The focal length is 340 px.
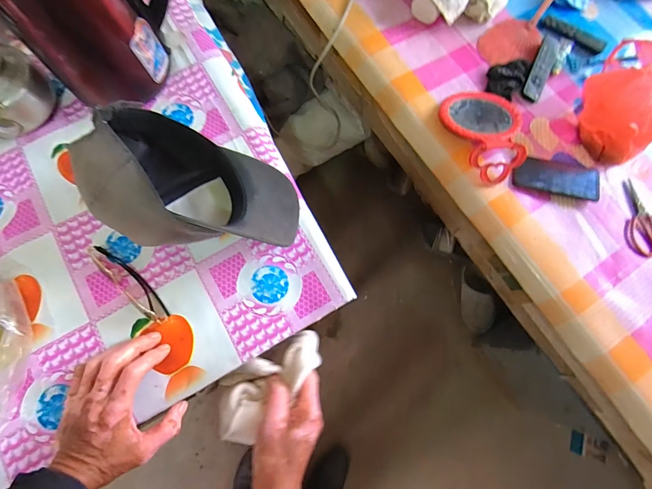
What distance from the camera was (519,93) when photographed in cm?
74.5

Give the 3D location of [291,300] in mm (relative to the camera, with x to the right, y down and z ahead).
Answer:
(-46, 74, 453)

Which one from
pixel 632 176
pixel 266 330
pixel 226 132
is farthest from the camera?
pixel 632 176

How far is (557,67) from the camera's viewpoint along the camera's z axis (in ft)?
2.481

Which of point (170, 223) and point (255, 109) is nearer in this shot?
point (170, 223)

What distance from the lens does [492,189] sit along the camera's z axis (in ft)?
2.206

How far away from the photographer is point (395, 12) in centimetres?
78.3

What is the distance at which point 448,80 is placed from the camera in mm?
745

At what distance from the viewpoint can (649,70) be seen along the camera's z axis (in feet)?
1.930

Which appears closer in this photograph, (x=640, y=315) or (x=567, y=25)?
(x=640, y=315)

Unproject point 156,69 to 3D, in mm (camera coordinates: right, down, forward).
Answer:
(-245, -253, 493)

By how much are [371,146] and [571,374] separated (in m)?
0.920

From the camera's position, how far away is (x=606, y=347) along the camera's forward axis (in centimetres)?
59.6

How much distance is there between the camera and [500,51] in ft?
2.503

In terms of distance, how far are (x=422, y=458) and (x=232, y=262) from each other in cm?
110.4

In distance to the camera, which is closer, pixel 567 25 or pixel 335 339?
pixel 567 25

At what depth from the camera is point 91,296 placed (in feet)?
1.496

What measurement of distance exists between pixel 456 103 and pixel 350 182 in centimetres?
61.4

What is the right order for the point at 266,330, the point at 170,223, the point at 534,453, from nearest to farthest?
the point at 170,223 → the point at 266,330 → the point at 534,453

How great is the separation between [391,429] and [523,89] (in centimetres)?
108.6

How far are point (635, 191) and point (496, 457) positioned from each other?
0.945m

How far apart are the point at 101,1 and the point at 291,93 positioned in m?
0.672

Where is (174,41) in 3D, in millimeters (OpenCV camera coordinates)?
(-239, -322, 540)
